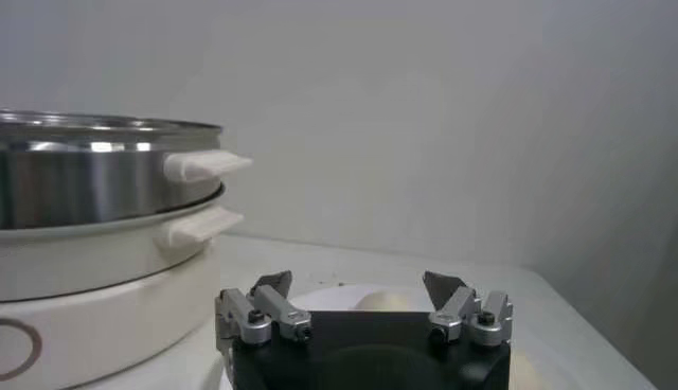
camera distance: the point at (91, 228) less than the point at (386, 333)? Reply YES or NO.
NO
The point at (602, 171) and the point at (88, 331): which of them is farther from the lens?
the point at (602, 171)
what depth is the point at (407, 88) at
Use cm.
about 58.7 centimeters
How far off is the point at (587, 177) from whoever took this picture? Use cm.
about 57.7 centimeters
Please compute the straight-line distance between the point at (602, 171) and the point at (587, 177). Use cm.
about 2.4 centimeters
Range to the point at (386, 41)? Use cm.
about 57.5 centimeters
